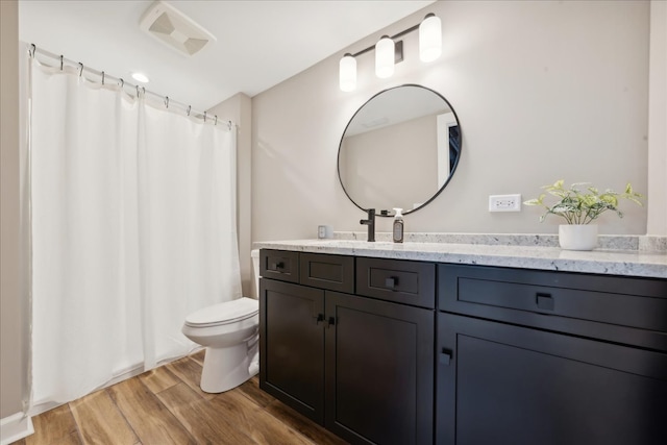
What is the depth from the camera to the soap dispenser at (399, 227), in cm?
149.8
